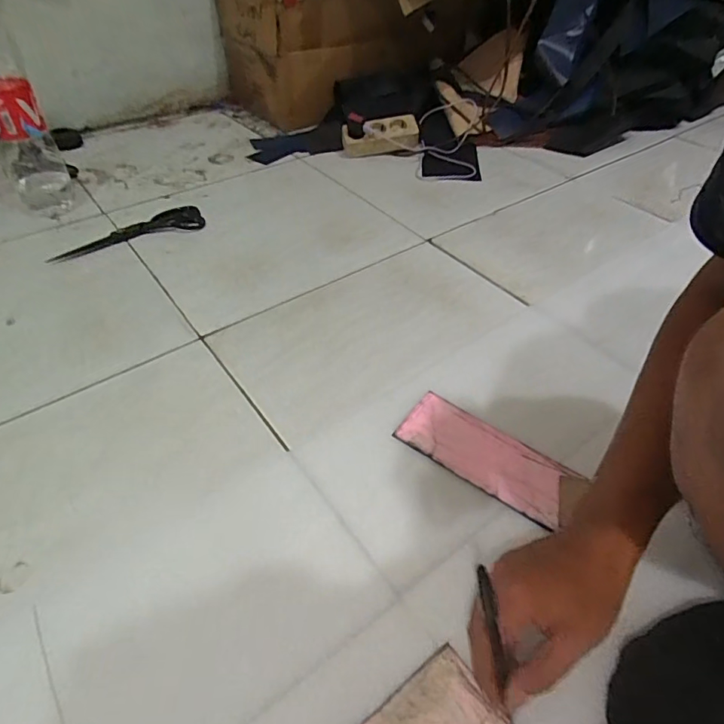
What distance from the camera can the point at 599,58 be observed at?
3.440 feet

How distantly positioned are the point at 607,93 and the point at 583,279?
2.108 feet

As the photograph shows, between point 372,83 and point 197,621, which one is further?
point 372,83

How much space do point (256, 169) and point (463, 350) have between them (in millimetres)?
607

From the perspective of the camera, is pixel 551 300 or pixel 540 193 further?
pixel 540 193

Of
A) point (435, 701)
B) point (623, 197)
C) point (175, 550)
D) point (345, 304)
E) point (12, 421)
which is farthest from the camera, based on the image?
point (623, 197)

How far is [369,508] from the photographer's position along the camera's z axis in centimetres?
45.5

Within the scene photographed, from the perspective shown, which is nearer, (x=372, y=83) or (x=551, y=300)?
(x=551, y=300)

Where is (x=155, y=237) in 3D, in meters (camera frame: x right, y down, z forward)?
(-0.328, -0.198, 0.766)

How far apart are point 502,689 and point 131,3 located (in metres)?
1.259

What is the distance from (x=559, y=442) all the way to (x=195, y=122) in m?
1.056

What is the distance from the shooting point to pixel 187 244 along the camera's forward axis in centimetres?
76.4

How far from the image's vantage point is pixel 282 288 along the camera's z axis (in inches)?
27.30

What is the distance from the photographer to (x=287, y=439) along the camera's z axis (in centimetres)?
51.2

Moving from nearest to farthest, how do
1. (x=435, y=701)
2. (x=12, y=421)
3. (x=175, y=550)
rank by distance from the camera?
(x=435, y=701)
(x=175, y=550)
(x=12, y=421)

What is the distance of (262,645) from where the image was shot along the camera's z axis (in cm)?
37.6

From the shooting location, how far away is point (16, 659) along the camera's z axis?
366 mm

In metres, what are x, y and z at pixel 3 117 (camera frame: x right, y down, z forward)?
(-0.510, -0.348, 0.685)

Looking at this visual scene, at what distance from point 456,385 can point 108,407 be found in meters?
0.393

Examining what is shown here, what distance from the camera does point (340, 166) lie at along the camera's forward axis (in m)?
0.972

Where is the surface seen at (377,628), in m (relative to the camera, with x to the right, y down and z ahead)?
(0.013, 0.214, 0.386)

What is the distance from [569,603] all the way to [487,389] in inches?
10.82

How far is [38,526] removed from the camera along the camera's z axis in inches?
17.30
